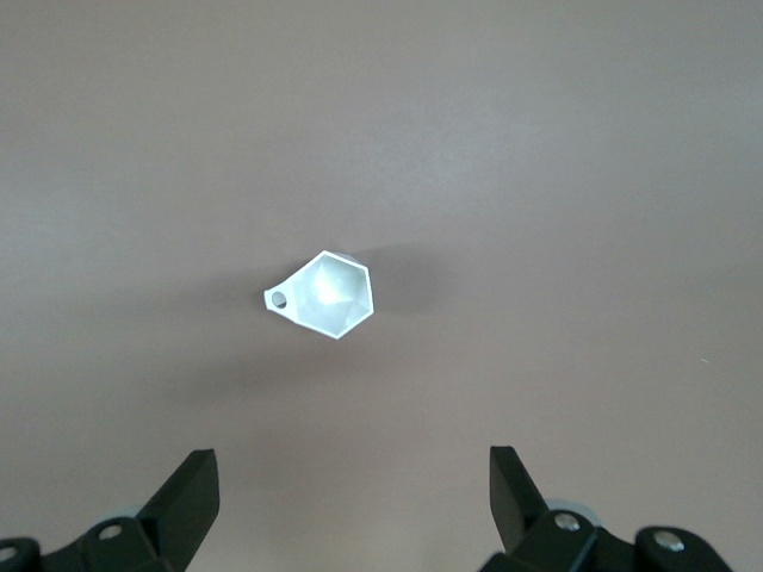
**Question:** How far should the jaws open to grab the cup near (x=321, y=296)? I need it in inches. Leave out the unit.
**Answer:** 4.0

